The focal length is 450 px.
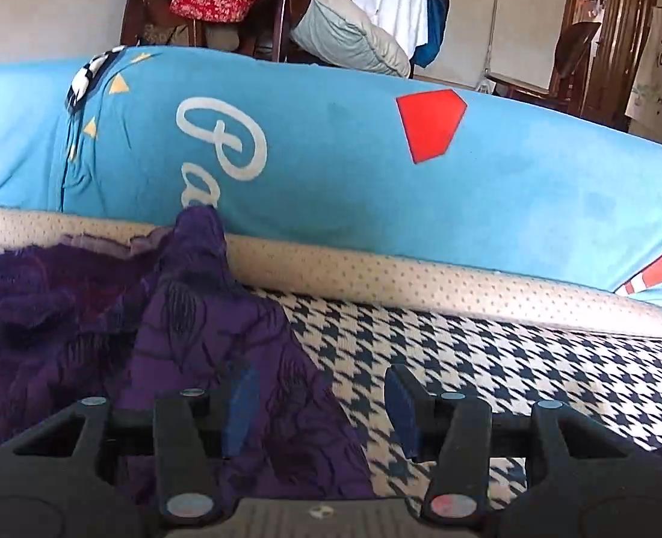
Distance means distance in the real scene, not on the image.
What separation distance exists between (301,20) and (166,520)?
4.278 ft

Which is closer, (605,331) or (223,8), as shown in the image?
(605,331)

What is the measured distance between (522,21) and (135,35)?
3.144 m

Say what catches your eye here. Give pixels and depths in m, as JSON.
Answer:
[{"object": "blue cushion", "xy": [348, 163], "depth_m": 0.352}]

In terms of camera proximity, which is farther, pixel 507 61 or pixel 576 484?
pixel 507 61

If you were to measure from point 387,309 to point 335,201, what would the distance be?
9.6 centimetres

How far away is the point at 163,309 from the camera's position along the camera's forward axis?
238mm

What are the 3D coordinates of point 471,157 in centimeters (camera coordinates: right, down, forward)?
(11.5, -9.1, 34.9)

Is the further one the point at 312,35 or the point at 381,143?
the point at 312,35

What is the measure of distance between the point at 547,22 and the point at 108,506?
4.048 m

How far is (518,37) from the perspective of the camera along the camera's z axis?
3137 millimetres

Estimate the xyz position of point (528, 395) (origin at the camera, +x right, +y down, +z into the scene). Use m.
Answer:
(0.140, 0.089, 0.288)

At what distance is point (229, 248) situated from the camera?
13.85 inches

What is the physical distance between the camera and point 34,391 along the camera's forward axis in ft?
0.711

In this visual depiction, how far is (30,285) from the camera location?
0.289 meters

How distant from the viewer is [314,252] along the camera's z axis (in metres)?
0.354

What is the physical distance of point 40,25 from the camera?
0.947 meters

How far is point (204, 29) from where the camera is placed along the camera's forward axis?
1.201 metres
